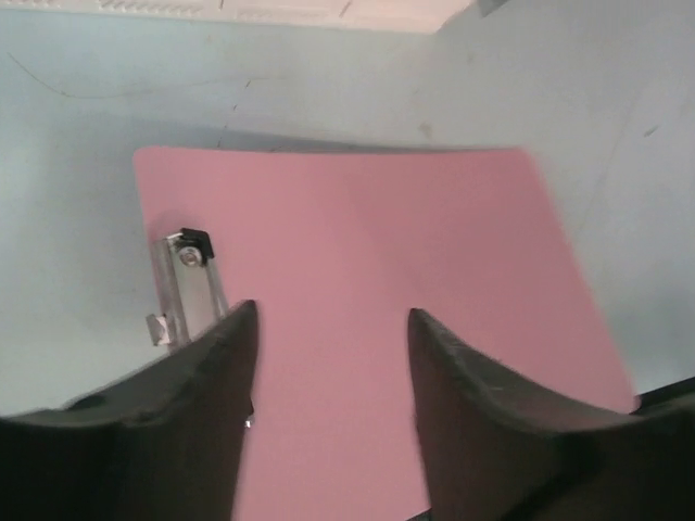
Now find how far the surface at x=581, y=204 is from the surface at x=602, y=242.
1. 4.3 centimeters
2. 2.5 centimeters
1
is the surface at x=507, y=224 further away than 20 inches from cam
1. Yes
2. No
2
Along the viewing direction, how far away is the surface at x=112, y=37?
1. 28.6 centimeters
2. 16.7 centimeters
1
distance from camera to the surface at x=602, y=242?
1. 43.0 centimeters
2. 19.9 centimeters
1
